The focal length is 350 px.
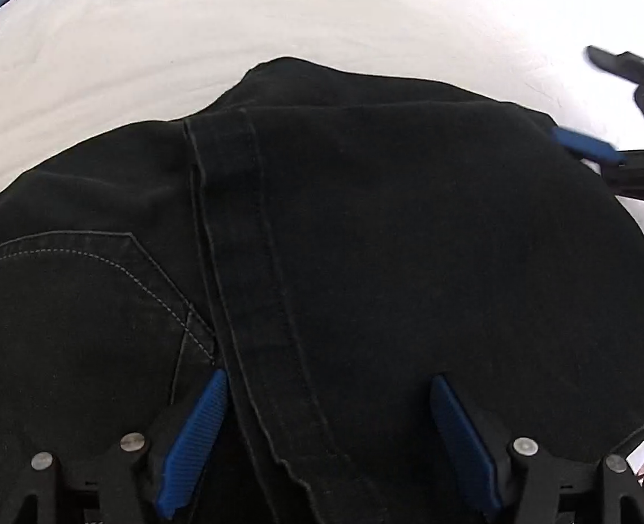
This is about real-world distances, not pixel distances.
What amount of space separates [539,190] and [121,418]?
0.709 feet

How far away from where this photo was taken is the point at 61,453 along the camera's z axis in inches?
3.56

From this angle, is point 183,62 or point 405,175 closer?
point 405,175

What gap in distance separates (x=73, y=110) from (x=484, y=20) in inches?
18.55

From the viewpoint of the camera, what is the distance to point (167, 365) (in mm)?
114

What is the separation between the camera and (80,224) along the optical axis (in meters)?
0.13

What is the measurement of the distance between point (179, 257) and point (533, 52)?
0.48 m

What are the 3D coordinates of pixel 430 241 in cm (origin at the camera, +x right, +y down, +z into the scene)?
(4.4, -0.9, 13.8)

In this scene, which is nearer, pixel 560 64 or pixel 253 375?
pixel 253 375

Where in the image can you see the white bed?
(215, 5)

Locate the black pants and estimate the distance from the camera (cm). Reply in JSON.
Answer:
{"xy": [329, 260], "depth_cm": 13.0}

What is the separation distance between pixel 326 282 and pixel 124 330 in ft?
0.27

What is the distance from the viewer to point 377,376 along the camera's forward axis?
115 millimetres

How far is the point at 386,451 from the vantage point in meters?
0.10

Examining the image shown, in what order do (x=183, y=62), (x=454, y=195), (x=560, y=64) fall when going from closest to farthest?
1. (x=454, y=195)
2. (x=183, y=62)
3. (x=560, y=64)

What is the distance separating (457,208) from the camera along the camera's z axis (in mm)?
145

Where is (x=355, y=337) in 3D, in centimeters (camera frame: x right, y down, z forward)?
(1.2, 2.6, 11.9)

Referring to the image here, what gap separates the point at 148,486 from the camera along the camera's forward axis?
0.06 m

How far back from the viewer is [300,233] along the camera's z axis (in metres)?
0.13
